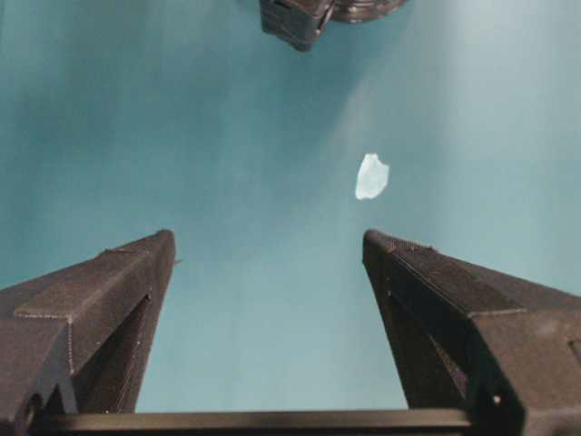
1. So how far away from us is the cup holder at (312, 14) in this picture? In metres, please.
0.172 m
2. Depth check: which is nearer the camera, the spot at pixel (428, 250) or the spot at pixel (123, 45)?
the spot at pixel (428, 250)
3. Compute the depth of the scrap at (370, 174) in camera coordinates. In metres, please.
0.234 m
